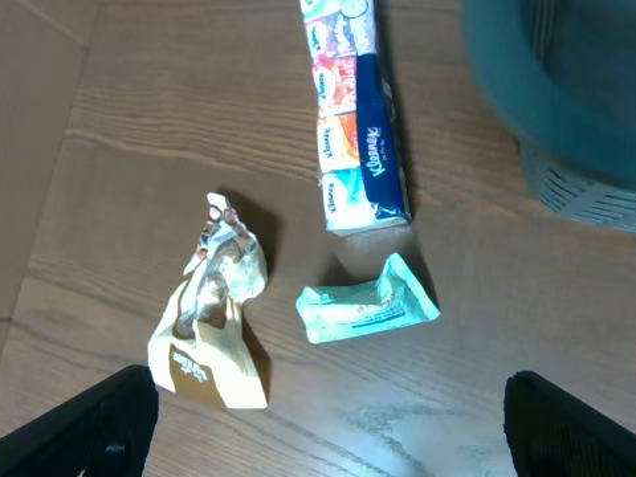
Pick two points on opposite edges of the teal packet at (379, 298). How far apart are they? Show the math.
Actual size ≈ 11.4 cm
Edges: (306, 326), (420, 284)
Size in the image = √((420 - 306)² + (326 - 284)²) = 121 px
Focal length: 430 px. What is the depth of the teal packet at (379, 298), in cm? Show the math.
Distance = focal length × actual size / size in the image = 430 × 11.4 / 121 = 40.5 cm
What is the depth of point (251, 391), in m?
0.431
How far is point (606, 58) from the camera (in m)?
0.365
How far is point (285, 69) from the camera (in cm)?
49.4
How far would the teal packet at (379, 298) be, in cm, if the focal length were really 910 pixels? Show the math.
Distance = focal length × actual size / size in the image = 910 × 11.4 / 121 = 85.7 cm
